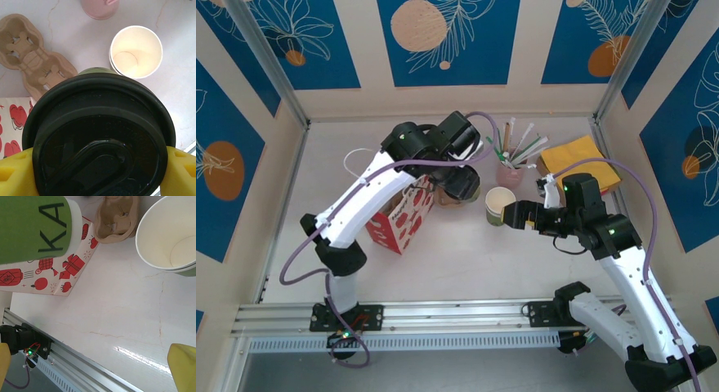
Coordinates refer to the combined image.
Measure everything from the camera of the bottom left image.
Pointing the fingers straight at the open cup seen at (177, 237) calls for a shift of 14.1 cm to the right and 4.0 cm up.
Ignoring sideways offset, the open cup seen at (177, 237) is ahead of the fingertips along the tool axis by 19.9 cm.
